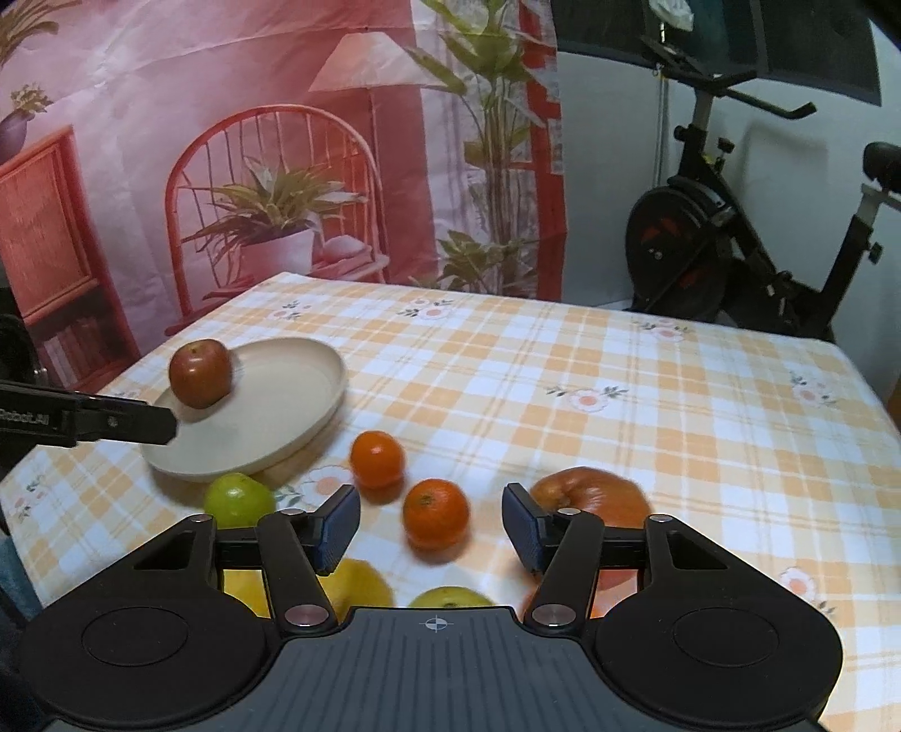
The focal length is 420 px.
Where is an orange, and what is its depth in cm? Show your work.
Pixel: (436, 507)
Opposite edges: (436, 478), (436, 550)
Span in the image = 550 - 478 = 72 px
Real span ≈ 4.0 cm
Depth = focal length * real span / span in the image = 420 * 4.0 / 72 = 23.3 cm
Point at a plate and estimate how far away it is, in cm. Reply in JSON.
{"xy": [289, 387], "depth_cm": 37.4}
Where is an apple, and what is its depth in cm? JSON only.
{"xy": [201, 364], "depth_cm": 33.9}
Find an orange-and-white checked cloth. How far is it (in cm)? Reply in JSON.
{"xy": [755, 438], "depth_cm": 25.7}
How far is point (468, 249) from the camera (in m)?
0.92
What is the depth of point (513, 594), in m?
0.20
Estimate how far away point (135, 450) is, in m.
0.33
